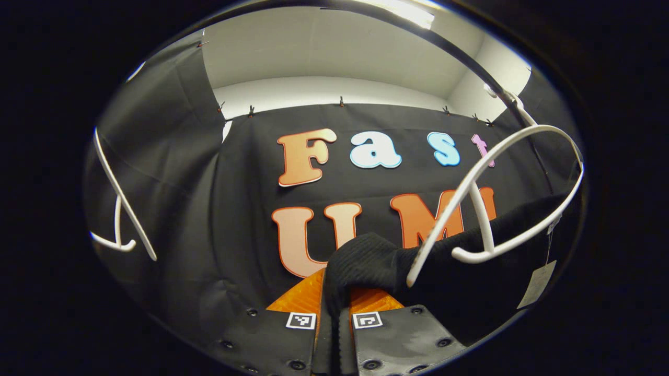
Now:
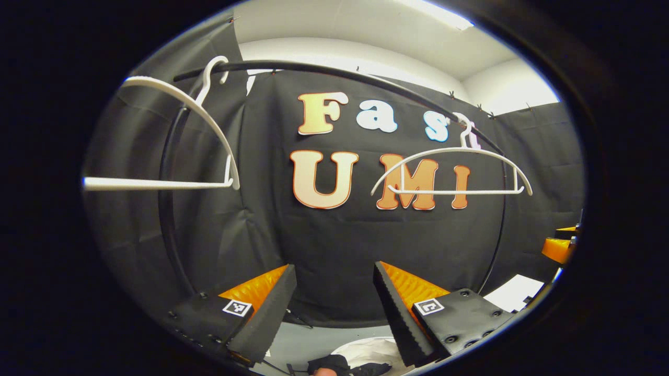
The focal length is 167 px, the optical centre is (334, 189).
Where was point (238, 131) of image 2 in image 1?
[209, 188]
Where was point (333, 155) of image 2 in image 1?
[327, 210]
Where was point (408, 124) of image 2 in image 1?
[414, 153]
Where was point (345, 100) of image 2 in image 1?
[332, 137]
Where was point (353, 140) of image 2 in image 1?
[350, 186]
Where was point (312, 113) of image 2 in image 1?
[294, 158]
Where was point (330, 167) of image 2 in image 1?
[324, 226]
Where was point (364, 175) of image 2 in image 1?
[372, 229]
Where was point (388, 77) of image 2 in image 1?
[376, 104]
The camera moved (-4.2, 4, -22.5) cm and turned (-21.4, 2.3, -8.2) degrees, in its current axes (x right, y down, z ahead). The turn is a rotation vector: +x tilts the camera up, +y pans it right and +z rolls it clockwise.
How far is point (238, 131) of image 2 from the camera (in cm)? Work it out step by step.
Match in image 1: (209, 188)
Lens distortion: too large to triangulate
Depth ~ 75.5 cm
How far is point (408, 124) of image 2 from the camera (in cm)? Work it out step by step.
Match in image 1: (414, 153)
Lens distortion: too large to triangulate
Depth ~ 87.0 cm
